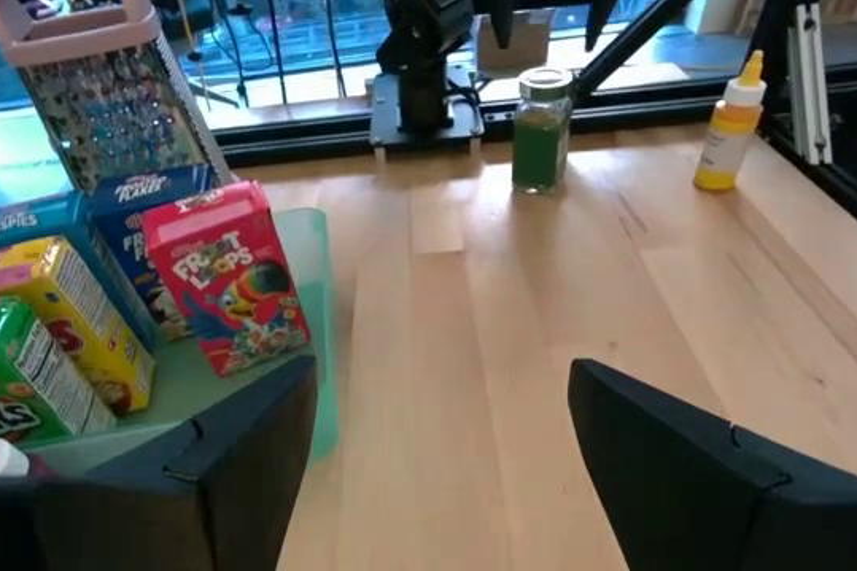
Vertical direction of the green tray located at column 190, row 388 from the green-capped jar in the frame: down
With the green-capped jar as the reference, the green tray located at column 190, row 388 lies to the left in the picture.
